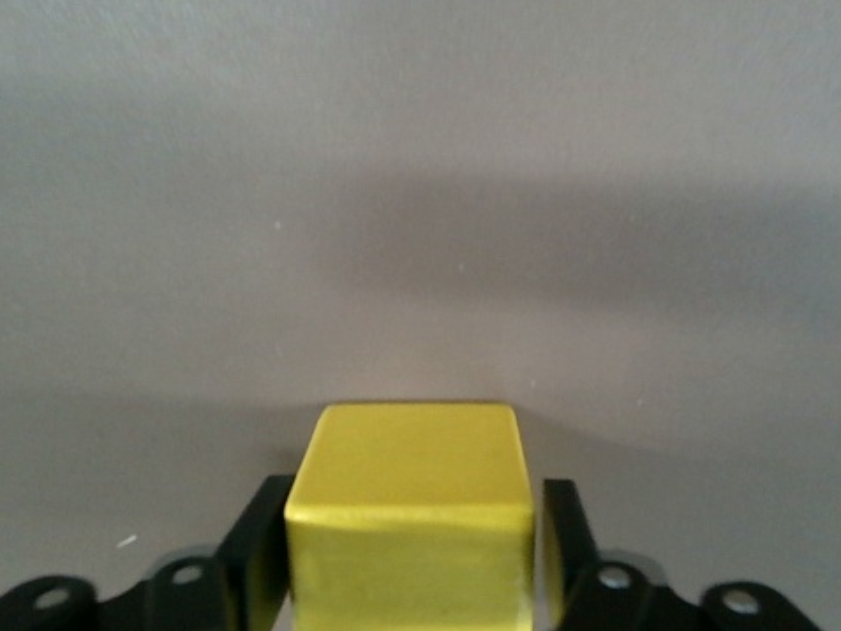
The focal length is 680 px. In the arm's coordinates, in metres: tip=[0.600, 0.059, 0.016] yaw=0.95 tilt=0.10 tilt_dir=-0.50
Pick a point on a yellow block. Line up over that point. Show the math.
Yellow block: at (408, 510)
Spot straight below the gripper: (425, 515)
Error right in the image ≈ -0.002 m
Error up in the image ≈ 0.018 m
Image right, in the arm's axes = (cos(yaw), sin(yaw)) = (cos(0.95), sin(0.95)) = (0.582, 0.813)
Image up, in the arm's axes = (-sin(yaw), cos(yaw)) = (-0.813, 0.582)
Move = error right · image right + error up · image up = -0.002 · (0.582, 0.813) + 0.018 · (-0.813, 0.582) = (-0.016, 0.009) m
New position = tip + move = (0.600, 0.059) + (-0.016, 0.009) = (0.584, 0.068) m
Distance to move = √((-0.016)² + 0.009²) = 0.018 m
Lined up before the move (within 0.02 m)? 0.018 < 0.02, so yes
